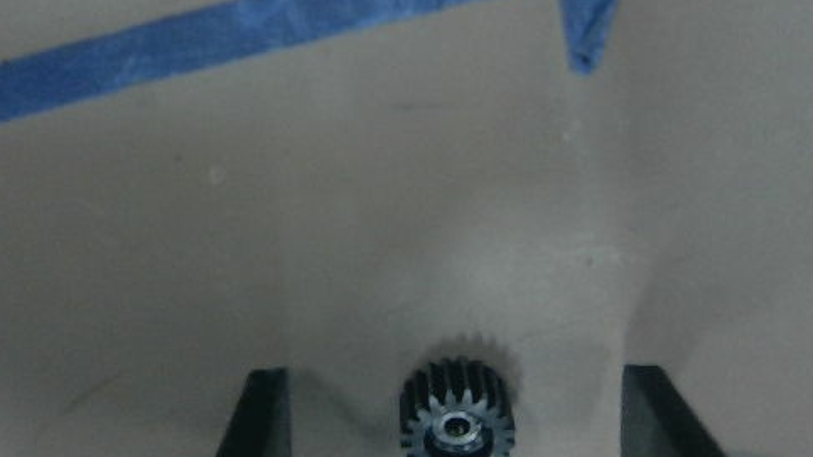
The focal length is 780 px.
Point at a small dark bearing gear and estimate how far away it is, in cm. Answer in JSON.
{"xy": [457, 427], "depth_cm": 15.1}
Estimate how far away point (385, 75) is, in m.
0.135
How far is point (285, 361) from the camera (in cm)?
15.2
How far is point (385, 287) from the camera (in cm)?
14.8
